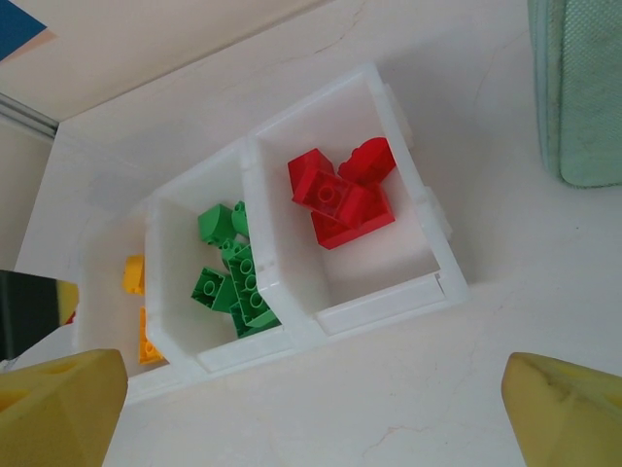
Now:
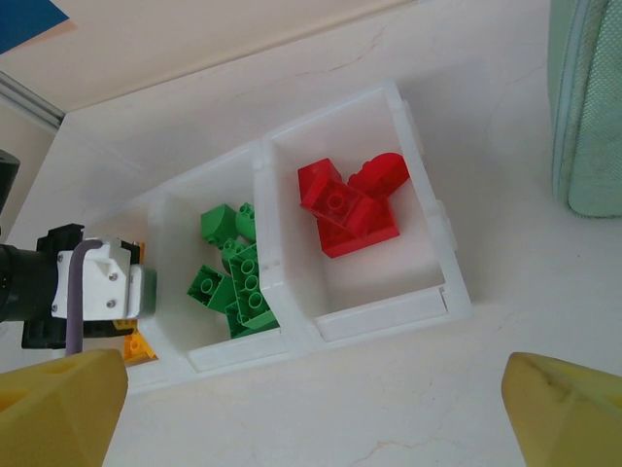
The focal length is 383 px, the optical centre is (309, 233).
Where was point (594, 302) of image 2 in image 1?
[595, 274]
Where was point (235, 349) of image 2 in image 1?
[242, 349]
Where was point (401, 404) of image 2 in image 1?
[408, 389]
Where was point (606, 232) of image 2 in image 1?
[605, 200]
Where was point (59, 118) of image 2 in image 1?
[54, 127]
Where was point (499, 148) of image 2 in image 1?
[490, 121]
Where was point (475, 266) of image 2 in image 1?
[473, 246]
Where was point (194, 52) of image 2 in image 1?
[176, 47]
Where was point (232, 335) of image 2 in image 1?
[239, 334]
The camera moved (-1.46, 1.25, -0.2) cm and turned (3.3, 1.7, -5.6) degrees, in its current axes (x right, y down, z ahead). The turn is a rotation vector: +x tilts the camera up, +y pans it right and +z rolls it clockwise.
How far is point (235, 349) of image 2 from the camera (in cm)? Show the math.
Match in image 1: (242, 349)
Lens distortion: small
Without the rotation = (242, 349) rotated by (-3.3, -1.7, 5.6) degrees = (216, 366)
Parallax in x = 216 - 235 = -19 px
Pixels from centre = 216 - 309 = -93 px
Depth = (focal length · move right - pixels from centre · move ahead) / parallax = (383 · (-1.46) - (-93) · (-0.2)) / (-19) = (-559.18 - 18.6) / (-19) = -577.78 / (-19) = 30.4 cm
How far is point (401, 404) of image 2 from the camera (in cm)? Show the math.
Match in image 1: (408, 389)
Lens distortion: small
Without the rotation = (408, 389) rotated by (-3.3, -1.7, 5.6) degrees = (381, 423)
Parallax in x = 381 - 401 = -20 px
Pixels from centre = 381 - 309 = 72 px
Depth = (focal length · move right - pixels from centre · move ahead) / parallax = (383 · (-1.46) - 72 · (-0.2)) / (-20) = (-559.18 - (-14.4)) / (-20) = -544.78 / (-20) = 27.2 cm
